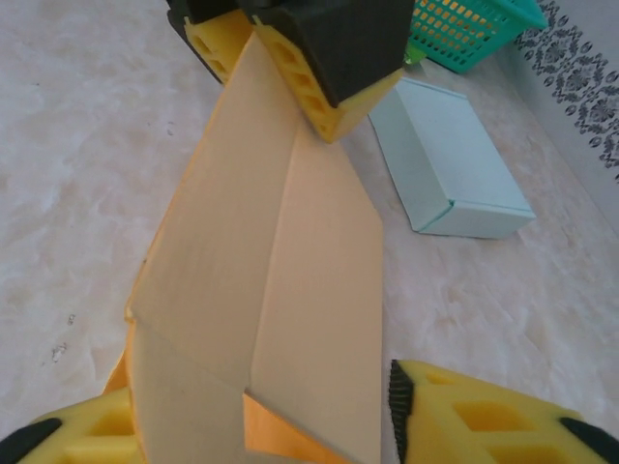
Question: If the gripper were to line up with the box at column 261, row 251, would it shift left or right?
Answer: left

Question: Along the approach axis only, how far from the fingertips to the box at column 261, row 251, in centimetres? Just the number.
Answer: 2.3

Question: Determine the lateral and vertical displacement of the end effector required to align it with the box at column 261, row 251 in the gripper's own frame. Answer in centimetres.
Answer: left by 1.4, up by 2.4

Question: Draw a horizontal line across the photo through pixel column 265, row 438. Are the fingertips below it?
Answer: no

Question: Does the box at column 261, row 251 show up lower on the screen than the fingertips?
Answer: no

